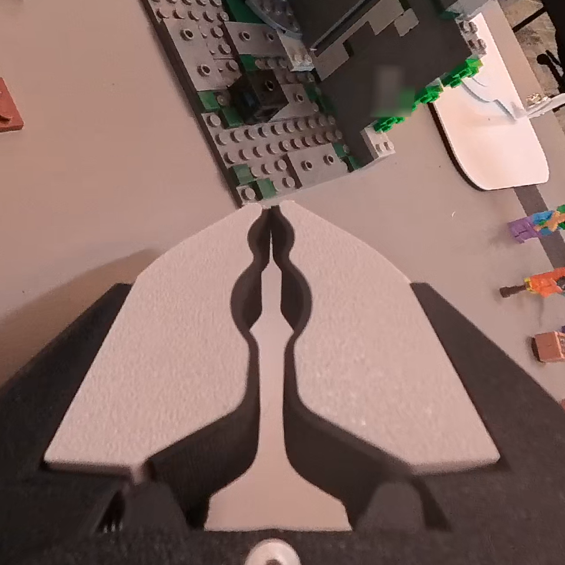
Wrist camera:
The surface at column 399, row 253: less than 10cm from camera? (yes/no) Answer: No
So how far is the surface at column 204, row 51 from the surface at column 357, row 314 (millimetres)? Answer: Roughly 146mm
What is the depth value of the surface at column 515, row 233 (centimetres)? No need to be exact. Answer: Roughly 33cm
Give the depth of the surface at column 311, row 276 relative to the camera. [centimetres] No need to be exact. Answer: Roughly 10cm
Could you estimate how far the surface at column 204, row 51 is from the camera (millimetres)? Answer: Roughly 186mm
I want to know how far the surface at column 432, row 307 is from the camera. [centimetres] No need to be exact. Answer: Roughly 9cm
